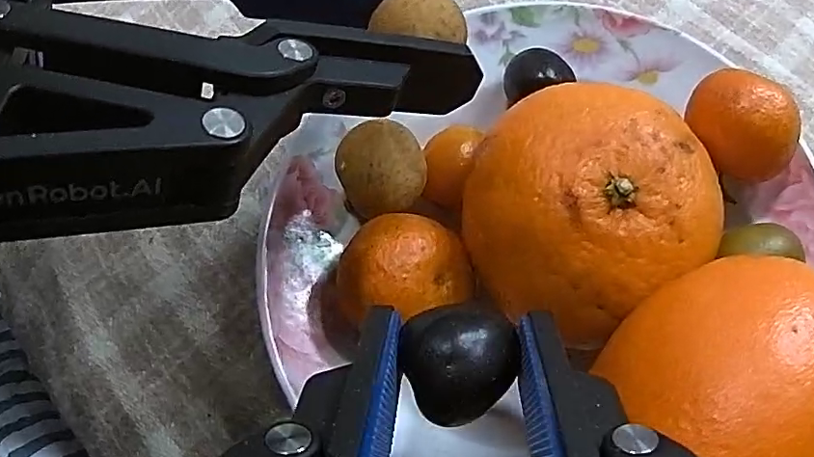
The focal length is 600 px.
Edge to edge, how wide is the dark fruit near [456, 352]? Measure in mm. 23 mm.
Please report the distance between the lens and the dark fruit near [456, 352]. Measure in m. 0.109 m.
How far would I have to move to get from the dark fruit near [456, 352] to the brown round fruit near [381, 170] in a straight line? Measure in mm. 74 mm.
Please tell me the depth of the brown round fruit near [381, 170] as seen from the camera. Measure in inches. 6.7 in.
